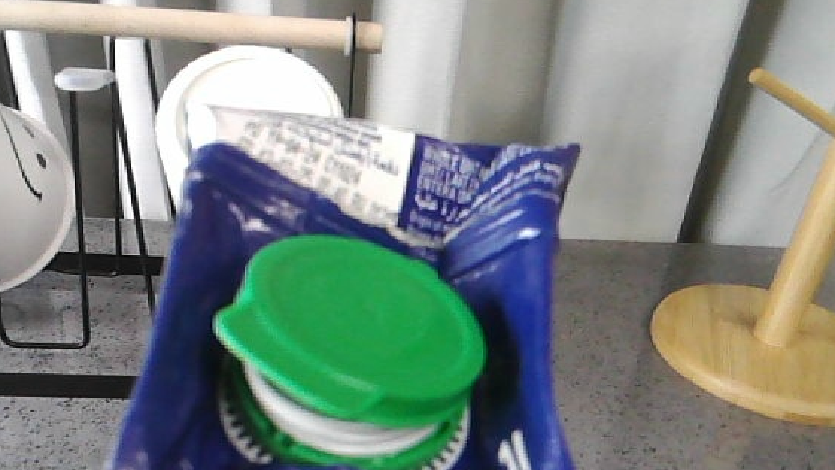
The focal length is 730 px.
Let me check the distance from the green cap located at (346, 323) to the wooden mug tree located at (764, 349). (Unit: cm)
41.2 cm
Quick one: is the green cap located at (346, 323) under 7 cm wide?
yes
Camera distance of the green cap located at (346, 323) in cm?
7.9 cm
